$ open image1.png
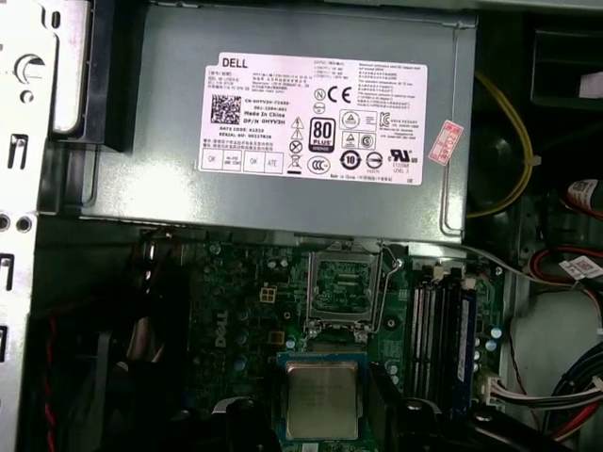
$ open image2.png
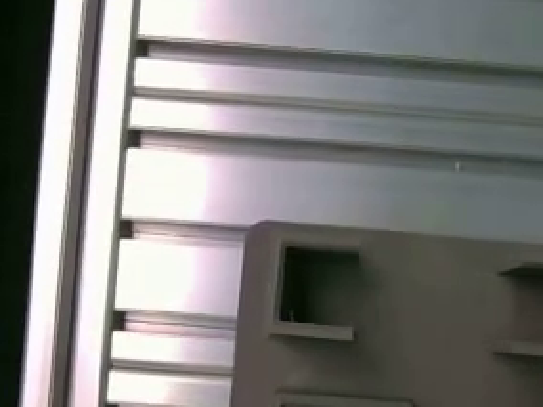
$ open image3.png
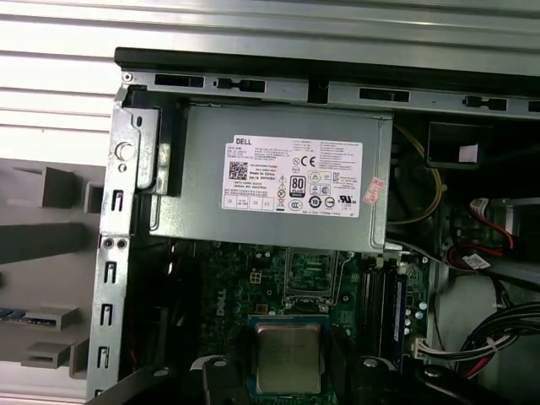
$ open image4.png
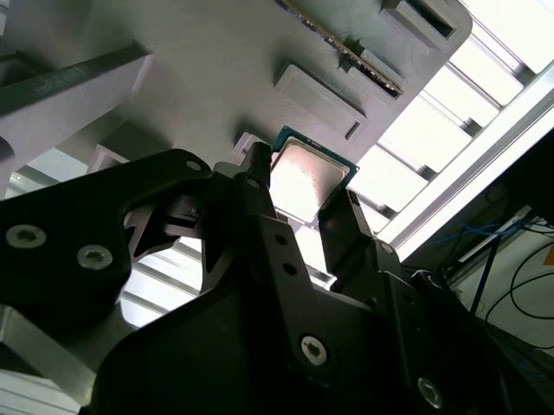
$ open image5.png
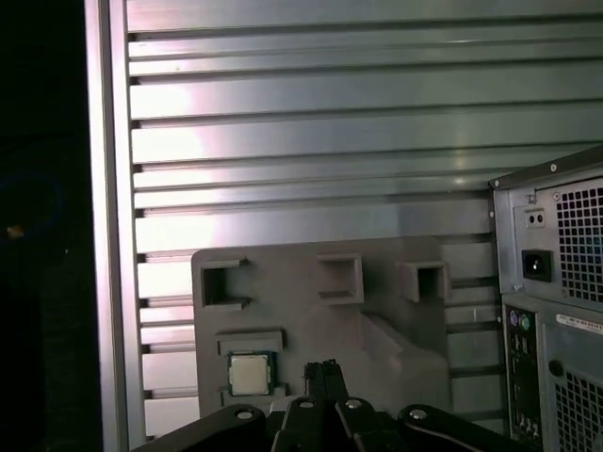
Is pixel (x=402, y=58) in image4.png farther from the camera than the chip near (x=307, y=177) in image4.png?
Yes

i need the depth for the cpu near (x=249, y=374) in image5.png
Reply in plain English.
Seen from the camera, the cpu near (x=249, y=374) in image5.png lies at a depth of 30.5 cm.

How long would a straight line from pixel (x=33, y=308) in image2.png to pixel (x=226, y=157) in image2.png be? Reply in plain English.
The Euclidean distance from pixel (x=33, y=308) in image2.png to pixel (x=226, y=157) in image2.png measures 10.6 cm.

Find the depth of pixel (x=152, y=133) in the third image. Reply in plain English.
Seen from the camera, pixel (x=152, y=133) in the third image lies at a depth of 17.9 cm.

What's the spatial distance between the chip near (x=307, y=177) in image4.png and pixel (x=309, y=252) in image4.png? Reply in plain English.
The direct distance between the chip near (x=307, y=177) in image4.png and pixel (x=309, y=252) in image4.png works out to 14.1 cm.

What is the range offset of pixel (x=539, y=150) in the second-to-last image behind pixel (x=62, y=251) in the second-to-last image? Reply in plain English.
Pixel (x=539, y=150) in the second-to-last image is more remote from the camera than pixel (x=62, y=251) in the second-to-last image by 95.3 cm.

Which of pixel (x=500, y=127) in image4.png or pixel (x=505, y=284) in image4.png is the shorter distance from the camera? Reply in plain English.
The nearer to the camera, of pixel (x=500, y=127) in image4.png and pixel (x=505, y=284) in image4.png, is pixel (x=500, y=127) in image4.png.

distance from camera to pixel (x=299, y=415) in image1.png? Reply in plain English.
Pixel (x=299, y=415) in image1.png lies at roughly 15.1 cm from the camera.

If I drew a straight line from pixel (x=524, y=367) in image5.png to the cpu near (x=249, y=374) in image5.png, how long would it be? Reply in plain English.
From pixel (x=524, y=367) in image5.png to the cpu near (x=249, y=374) in image5.png it is 22.2 cm.

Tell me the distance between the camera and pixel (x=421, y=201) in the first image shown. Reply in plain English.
Seen from the camera, pixel (x=421, y=201) in the first image shown lies at a depth of 12.9 cm.

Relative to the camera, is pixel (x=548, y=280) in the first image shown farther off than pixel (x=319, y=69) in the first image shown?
Yes

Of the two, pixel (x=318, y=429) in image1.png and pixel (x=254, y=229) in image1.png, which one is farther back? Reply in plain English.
Ranking pixel (x=318, y=429) in image1.png and pixel (x=254, y=229) in image1.png by depth, the farther comes out as pixel (x=318, y=429) in image1.png.

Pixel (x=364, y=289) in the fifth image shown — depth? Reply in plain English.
Pixel (x=364, y=289) in the fifth image shown appears at a camera distance of 32.6 cm.

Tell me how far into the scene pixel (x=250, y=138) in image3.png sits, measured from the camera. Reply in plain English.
As far as I can tell, pixel (x=250, y=138) in image3.png is 19.0 cm from the camera.

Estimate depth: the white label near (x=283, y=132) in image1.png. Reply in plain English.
The camera depth at the white label near (x=283, y=132) in image1.png is 12.9 cm.

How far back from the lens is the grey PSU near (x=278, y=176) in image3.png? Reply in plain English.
The grey PSU near (x=278, y=176) in image3.png has a depth from the camera of 18.9 cm.

